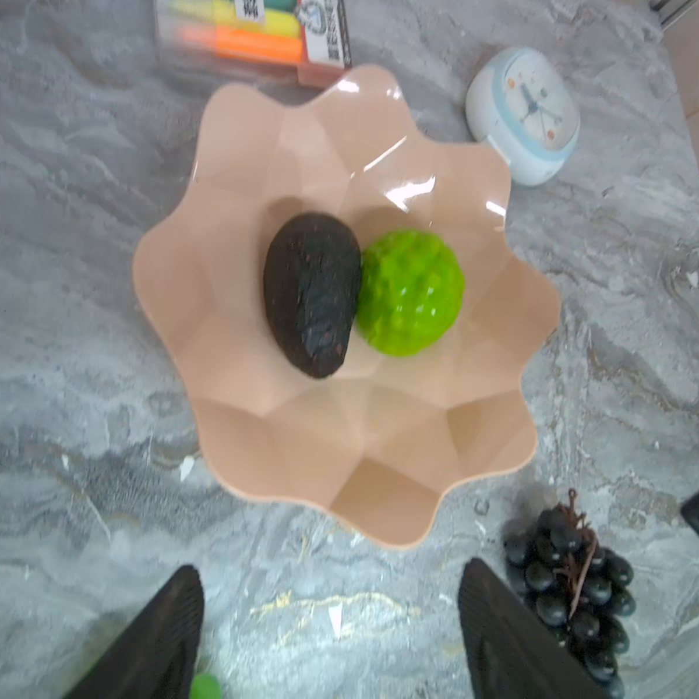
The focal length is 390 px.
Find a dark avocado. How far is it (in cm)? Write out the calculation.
Location: (312, 265)
Edge pixels: (263, 286), (356, 301)
Span in pixels = sqrt((356 - 263)^2 + (301 - 286)^2) = 94 px
Real span ≈ 5.4 cm
Distance = focal length * real span / span in pixels = 390 * 5.4 / 94 = 22.4 cm
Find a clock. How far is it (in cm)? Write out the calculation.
Location: (522, 110)
Edge pixels: (482, 68), (567, 158)
Span in pixels = sqrt((567 - 482)^2 + (158 - 68)^2) = 124 px
Real span ≈ 10.0 cm
Distance = focal length * real span / span in pixels = 390 * 10.0 / 124 = 31.5 cm
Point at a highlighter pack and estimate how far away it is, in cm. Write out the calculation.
Location: (289, 35)
Edge pixels: (160, 43), (348, 43)
Span in pixels = 348 - 160 = 188 px
Real span ≈ 13.1 cm
Distance = focal length * real span / span in pixels = 390 * 13.1 / 188 = 27.2 cm
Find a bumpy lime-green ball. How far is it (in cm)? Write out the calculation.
Location: (413, 282)
Edge pixels: (361, 288), (461, 297)
Span in pixels = sqrt((461 - 361)^2 + (297 - 288)^2) = 100 px
Real span ≈ 5.8 cm
Distance = focal length * real span / span in pixels = 390 * 5.8 / 100 = 22.6 cm
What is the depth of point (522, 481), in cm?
31.8
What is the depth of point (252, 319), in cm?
24.0
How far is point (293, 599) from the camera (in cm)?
24.5
